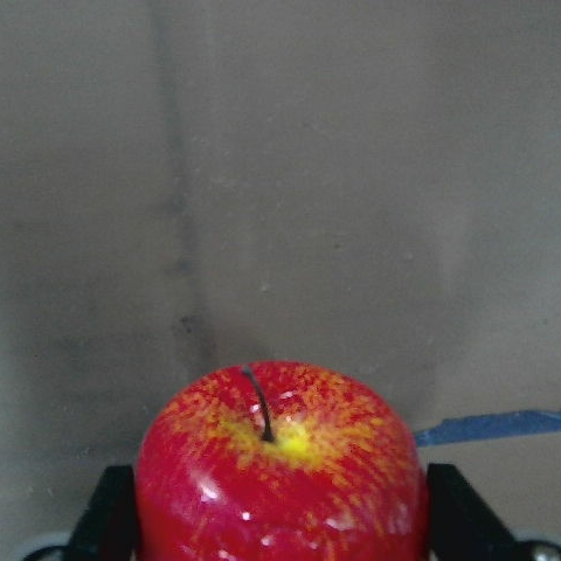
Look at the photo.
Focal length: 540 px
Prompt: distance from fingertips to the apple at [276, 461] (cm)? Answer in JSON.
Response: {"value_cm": 3.9}

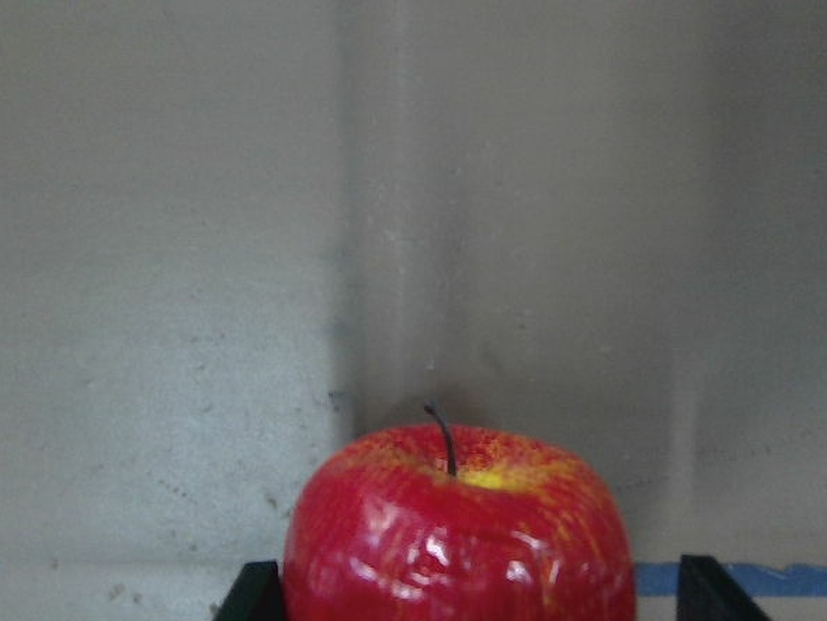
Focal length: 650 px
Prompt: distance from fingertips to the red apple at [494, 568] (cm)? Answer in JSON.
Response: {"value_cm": 4.2}

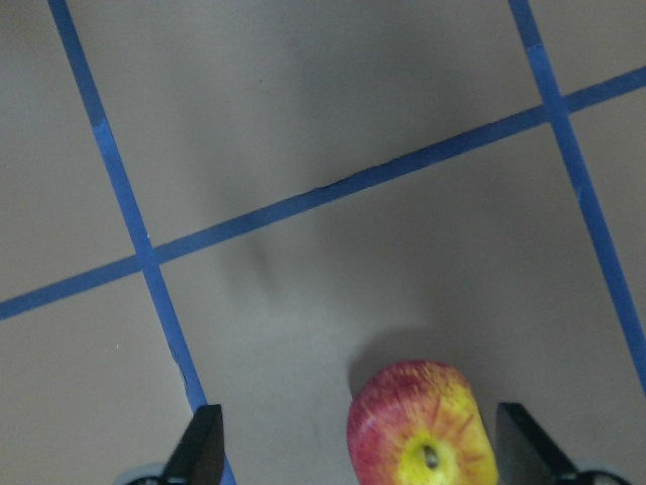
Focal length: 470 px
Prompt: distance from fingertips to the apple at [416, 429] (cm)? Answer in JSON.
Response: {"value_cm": 4.8}

